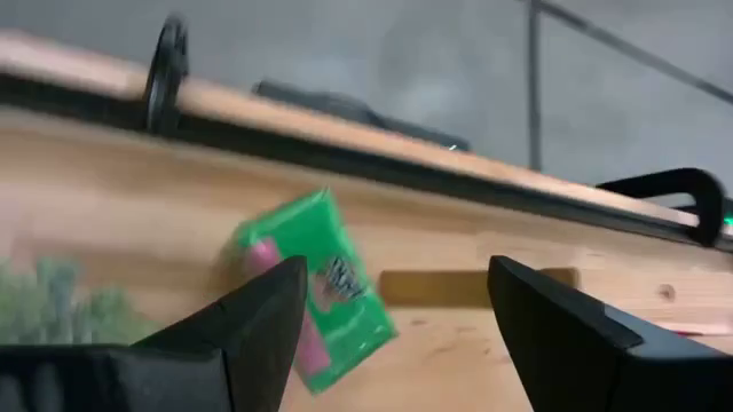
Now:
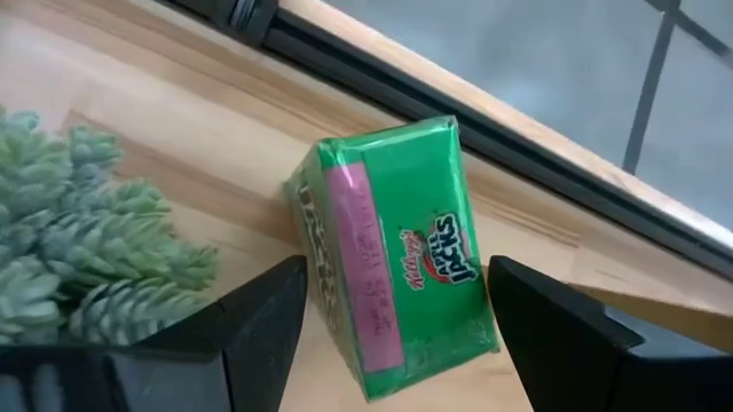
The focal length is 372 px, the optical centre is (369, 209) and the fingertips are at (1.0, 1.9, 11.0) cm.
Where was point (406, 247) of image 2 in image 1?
[313, 284]
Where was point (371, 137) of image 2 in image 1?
[271, 217]
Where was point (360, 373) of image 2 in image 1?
[302, 380]
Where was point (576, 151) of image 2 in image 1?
[458, 158]
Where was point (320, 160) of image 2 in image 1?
[241, 243]
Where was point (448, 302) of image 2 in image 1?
[350, 314]
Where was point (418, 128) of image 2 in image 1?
[303, 202]
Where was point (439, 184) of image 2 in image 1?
[325, 240]
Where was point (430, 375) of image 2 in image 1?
[350, 369]
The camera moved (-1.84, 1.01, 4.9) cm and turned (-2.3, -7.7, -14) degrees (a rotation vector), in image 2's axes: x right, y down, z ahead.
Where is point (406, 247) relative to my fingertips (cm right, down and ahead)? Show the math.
Same point in image 1: (313, 284)
Lens distortion: small
Corrected for the turn = (313, 284) rotated by (2.3, 7.7, 14) degrees = (349, 258)
Shift in x = 349 − 406 = -57 px
Pixels from centre = 349 − 369 = -20 px
Depth = (focal length × move right − pixels from centre × move ahead) / shift = (372 × (-1.84) − (-20) × 4.9) / (-57) = (-684.48 − (-98)) / (-57) = -586.48 / (-57) = 10.3 cm
Right of the camera = (x − centre x) × depth / focal length = (406 − 369) × 10.3 / 372 = 1.0 cm
Down from the camera = (y − centre y) × depth / focal length = (247 − 209) × 10.3 / 372 = 1.1 cm
Offset = (right, down, depth) − fingertips = (1.0, 1.1, 10.3) − (1.0, 1.9, 11.0) = (0.0, -0.8, -0.7) cm
Between the fingers? maybe
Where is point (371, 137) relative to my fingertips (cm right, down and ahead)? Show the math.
Same point in image 1: (271, 217)
Lens distortion: small
Corrected for the turn = (271, 217) rotated by (2.3, 7.7, 14) degrees = (325, 185)
Shift in y = 185 − 137 = 48 px
Pixels from centre = 185 − 209 = -24 px
Depth = (focal length × move down − pixels from centre × move ahead) / shift = (372 × 1.01 − (-24) × 4.9) / 48 = (375.72 − (-117.6)) / 48 = 493.32 / 48 = 10.3 cm
Right of the camera = (x − centre x) × depth / focal length = (371 − 369) × 10.3 / 372 = 0.1 cm
Down from the camera = (y − centre y) × depth / focal length = (137 − 209) × 10.3 / 372 = -2.0 cm
Offset = (right, down, depth) − fingertips = (0.1, -2.0, 10.3) − (1.0, 1.9, 11.0) = (-0.9, -3.9, -0.7) cm
Between the fingers? no
